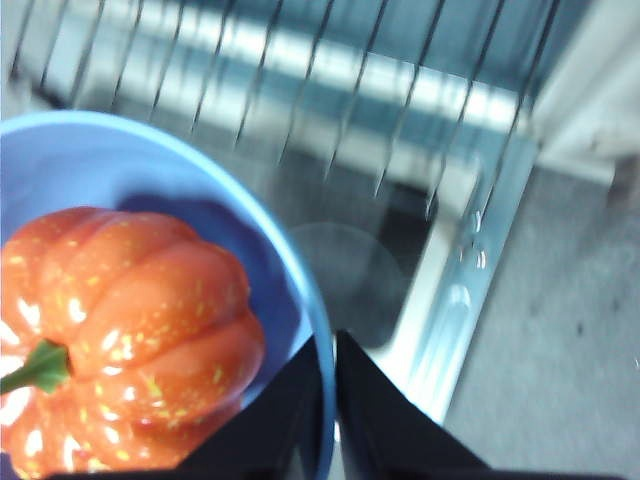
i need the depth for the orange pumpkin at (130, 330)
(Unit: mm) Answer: 103 millimetres
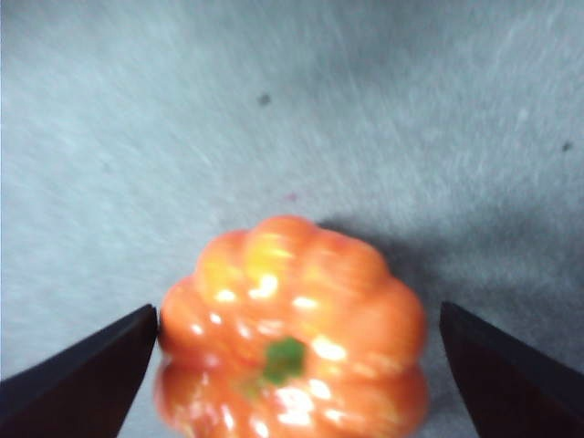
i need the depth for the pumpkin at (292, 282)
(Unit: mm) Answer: 107 millimetres
